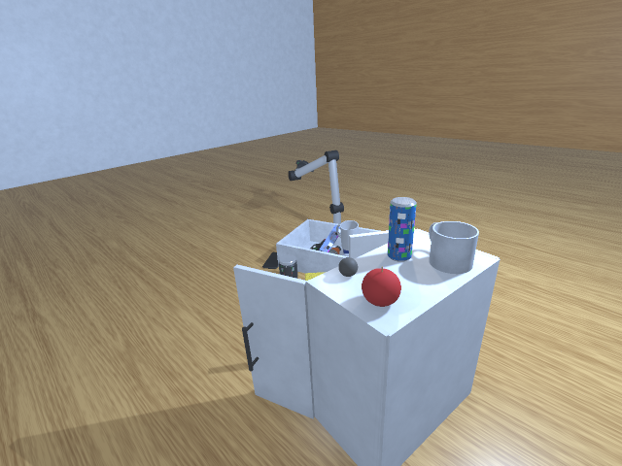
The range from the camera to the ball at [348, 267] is 26.3 inches.
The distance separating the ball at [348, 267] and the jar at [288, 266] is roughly 29.0 inches.
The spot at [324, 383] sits 29.8 inches from the camera.
